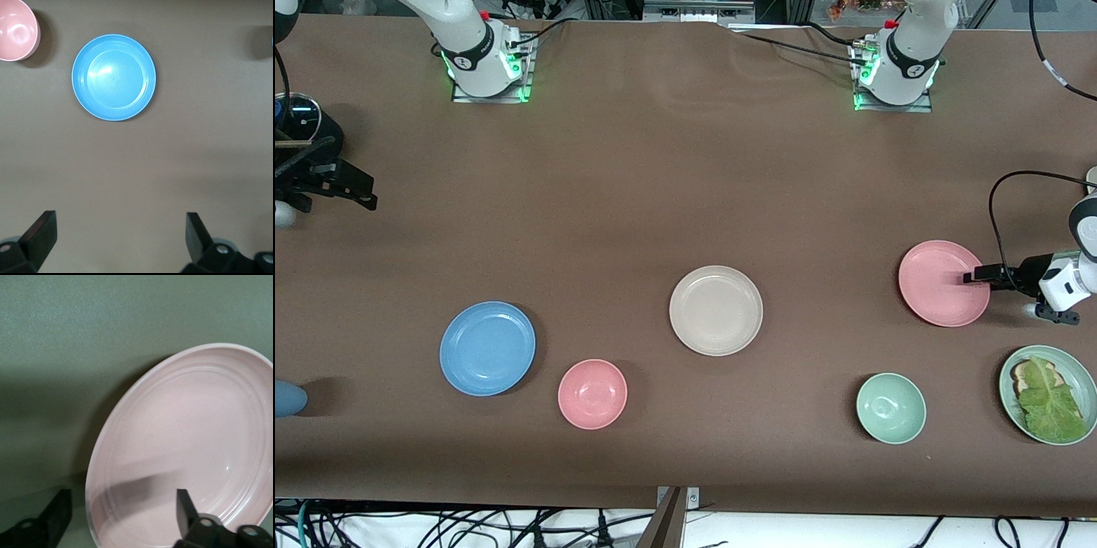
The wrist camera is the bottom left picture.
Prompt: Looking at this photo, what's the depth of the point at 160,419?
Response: 16.9 cm

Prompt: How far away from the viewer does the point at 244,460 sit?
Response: 21.5 cm

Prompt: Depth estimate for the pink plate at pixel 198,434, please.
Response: 18.8 cm

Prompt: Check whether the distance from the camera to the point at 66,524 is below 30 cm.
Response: yes

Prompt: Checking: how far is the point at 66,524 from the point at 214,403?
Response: 14.6 cm

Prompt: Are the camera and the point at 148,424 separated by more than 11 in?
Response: no

